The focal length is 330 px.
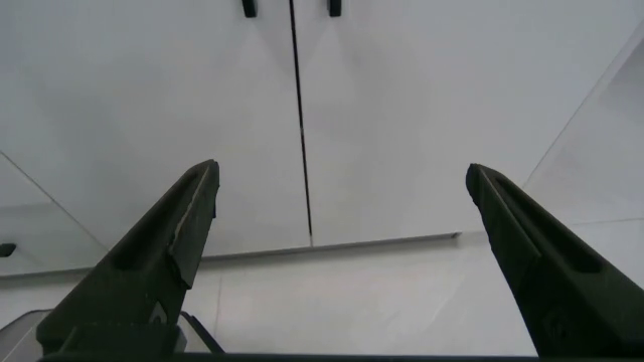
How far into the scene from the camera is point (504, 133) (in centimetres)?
45.4

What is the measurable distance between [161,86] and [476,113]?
38.6 cm

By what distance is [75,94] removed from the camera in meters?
0.369

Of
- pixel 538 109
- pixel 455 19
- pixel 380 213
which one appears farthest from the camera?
pixel 380 213

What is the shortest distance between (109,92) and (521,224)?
0.422m

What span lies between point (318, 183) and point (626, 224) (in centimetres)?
72.6

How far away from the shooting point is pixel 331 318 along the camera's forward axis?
0.640 meters

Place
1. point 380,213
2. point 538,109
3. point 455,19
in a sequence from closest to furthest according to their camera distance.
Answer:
point 455,19, point 538,109, point 380,213

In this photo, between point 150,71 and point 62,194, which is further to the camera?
point 62,194

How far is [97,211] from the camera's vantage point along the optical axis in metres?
0.528

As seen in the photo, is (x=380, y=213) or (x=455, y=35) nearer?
(x=455, y=35)

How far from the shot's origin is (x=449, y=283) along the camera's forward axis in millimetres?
668

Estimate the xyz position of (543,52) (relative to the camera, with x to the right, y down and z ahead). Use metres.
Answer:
(0.251, -0.145, 0.370)

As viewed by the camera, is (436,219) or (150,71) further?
(436,219)

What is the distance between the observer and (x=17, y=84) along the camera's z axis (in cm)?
35.4

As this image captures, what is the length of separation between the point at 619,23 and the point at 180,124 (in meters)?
0.507

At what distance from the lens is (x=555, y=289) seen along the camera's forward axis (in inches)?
3.10

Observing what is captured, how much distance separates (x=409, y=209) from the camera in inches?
22.47

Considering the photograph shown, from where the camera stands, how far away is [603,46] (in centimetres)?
36.9

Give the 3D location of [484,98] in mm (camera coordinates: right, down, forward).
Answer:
(203, -103, 409)

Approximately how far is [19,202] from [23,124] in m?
0.177

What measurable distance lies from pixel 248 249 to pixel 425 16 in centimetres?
48.6

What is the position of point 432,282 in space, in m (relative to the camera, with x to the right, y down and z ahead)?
(0.226, 0.206, 0.671)
